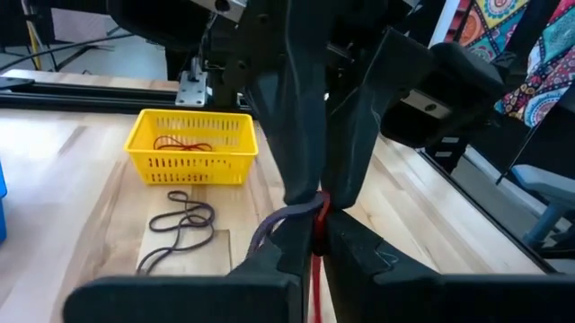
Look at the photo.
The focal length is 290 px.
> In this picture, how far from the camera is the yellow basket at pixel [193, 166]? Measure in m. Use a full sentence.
The camera is separated from the yellow basket at pixel [193, 166] by 0.352 meters.
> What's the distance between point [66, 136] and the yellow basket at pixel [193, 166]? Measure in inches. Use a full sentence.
The distance separating point [66, 136] and the yellow basket at pixel [193, 166] is roughly 8.6 inches.
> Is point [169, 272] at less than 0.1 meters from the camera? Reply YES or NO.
NO
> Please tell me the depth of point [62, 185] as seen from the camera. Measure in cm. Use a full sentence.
The range from the camera to point [62, 185] is 33.5 centimeters.
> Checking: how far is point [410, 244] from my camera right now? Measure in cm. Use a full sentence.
Point [410, 244] is at a depth of 34.7 centimeters.
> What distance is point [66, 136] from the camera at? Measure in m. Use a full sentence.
The distance between the lens and point [66, 136] is 0.416 meters.
